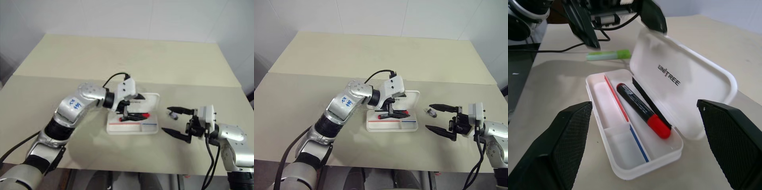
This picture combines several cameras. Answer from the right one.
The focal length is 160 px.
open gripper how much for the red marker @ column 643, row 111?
Approximately 0.016 meters.
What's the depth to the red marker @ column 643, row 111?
Approximately 0.219 meters.
